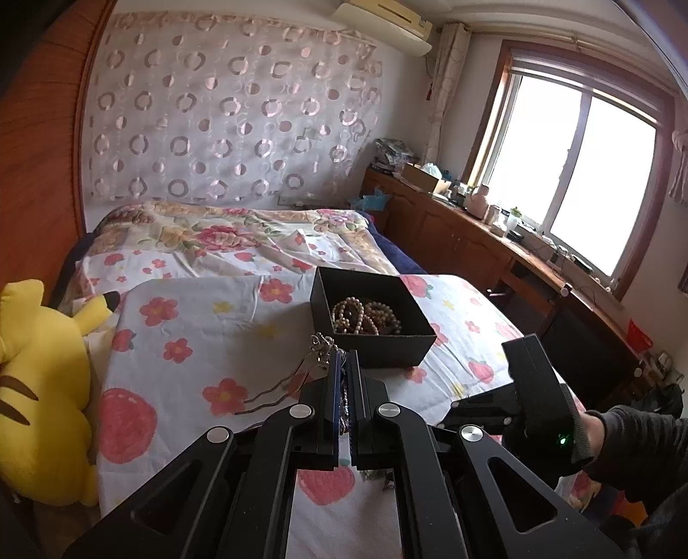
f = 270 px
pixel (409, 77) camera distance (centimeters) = 174.8
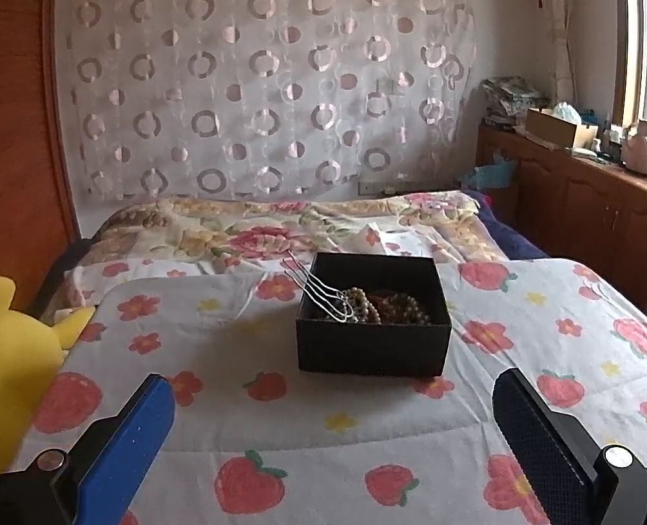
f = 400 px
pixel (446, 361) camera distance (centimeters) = 35.1
